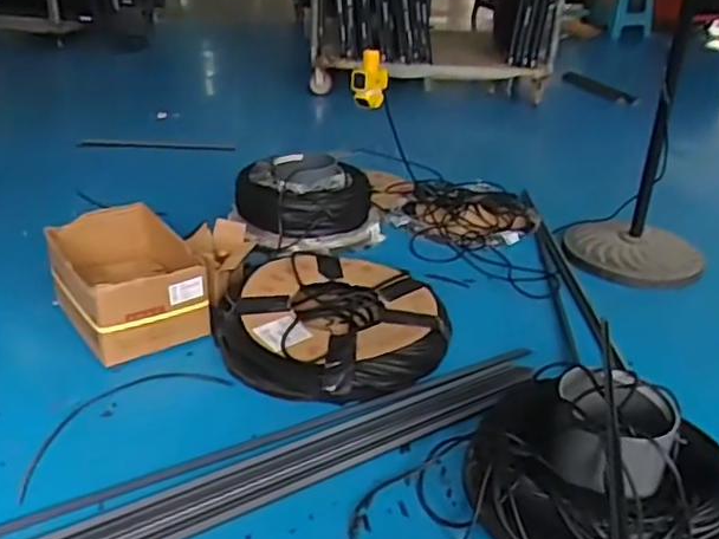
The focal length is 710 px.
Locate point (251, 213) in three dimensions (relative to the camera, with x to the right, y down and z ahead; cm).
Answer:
(-31.4, -16.3, 205.4)

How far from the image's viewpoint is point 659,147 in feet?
5.959

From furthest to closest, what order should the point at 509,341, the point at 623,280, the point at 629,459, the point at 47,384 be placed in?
the point at 623,280, the point at 509,341, the point at 47,384, the point at 629,459

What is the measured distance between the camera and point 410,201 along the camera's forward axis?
7.457 ft

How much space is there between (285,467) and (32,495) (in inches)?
17.20

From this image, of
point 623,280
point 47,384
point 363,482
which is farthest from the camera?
point 623,280

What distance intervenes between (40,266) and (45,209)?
0.928ft

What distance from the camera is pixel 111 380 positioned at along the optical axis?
4.956 ft

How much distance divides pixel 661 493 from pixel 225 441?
0.780 m

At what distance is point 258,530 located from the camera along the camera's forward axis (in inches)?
46.88

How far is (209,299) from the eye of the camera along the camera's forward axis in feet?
5.398

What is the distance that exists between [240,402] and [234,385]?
0.051 m

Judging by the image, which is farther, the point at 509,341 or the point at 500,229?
the point at 500,229

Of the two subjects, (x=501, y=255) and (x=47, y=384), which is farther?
(x=501, y=255)

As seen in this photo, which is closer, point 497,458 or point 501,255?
point 497,458

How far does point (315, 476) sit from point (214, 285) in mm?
564

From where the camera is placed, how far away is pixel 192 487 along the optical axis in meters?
1.247

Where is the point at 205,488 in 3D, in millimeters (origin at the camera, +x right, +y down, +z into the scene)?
(-270, 384, 1246)

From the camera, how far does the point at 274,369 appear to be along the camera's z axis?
1484mm

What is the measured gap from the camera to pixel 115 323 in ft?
4.935

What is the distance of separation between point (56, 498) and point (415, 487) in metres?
0.630

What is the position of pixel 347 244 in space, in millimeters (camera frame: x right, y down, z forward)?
(-36, -74, 2045)

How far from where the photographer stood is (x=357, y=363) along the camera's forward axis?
4.900 ft
